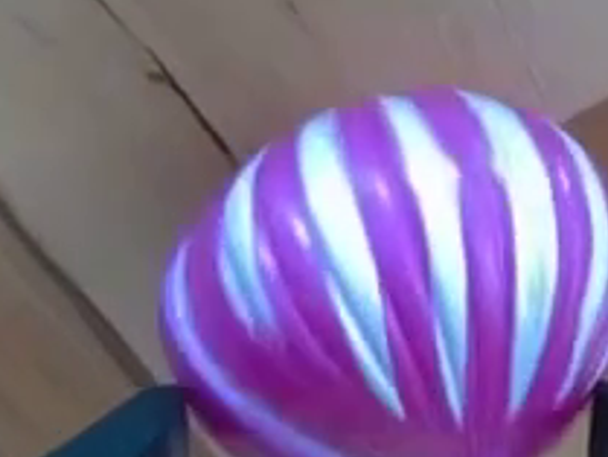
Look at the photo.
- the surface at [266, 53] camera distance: 12.9 cm
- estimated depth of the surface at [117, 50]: 13.1 cm
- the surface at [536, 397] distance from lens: 9.5 cm
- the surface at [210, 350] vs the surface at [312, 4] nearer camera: the surface at [210, 350]
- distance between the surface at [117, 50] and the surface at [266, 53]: 2.1 cm
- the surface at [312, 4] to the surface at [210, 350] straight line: 5.1 cm
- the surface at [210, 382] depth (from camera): 10.2 cm
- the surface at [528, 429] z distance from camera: 9.5 cm
